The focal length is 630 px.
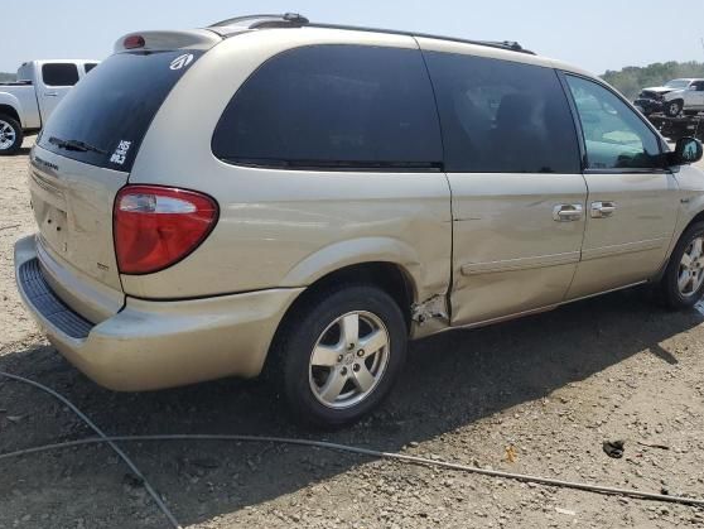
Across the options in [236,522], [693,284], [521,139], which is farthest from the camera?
[693,284]

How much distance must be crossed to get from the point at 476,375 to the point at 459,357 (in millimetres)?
236

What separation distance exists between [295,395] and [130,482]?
744 millimetres

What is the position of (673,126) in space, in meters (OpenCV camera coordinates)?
(11.44, -4.90, 22.12)

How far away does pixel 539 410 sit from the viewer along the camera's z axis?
3283mm

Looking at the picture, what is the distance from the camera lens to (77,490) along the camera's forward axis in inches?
98.4

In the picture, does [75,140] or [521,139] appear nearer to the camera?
[75,140]

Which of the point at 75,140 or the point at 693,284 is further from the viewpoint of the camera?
the point at 693,284

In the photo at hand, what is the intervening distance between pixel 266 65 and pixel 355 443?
68.0 inches

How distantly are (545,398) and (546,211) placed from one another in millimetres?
1015

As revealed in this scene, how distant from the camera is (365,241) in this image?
271 cm

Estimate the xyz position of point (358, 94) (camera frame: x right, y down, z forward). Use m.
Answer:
(0.03, -0.76, 2.80)

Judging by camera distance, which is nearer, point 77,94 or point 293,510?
point 293,510

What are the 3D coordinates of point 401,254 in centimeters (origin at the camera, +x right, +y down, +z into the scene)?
(23, -5, 285)

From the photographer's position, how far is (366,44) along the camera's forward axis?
9.41ft

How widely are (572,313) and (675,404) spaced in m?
1.32

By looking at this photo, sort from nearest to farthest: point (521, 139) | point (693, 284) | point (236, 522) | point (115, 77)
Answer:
point (236, 522) < point (115, 77) < point (521, 139) < point (693, 284)

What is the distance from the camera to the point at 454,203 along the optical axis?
299 centimetres

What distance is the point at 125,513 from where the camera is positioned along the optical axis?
7.84 ft

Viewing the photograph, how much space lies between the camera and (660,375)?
3.74 metres

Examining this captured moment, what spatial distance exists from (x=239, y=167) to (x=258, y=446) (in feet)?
4.17

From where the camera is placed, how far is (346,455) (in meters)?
2.83

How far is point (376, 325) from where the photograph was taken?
9.72ft
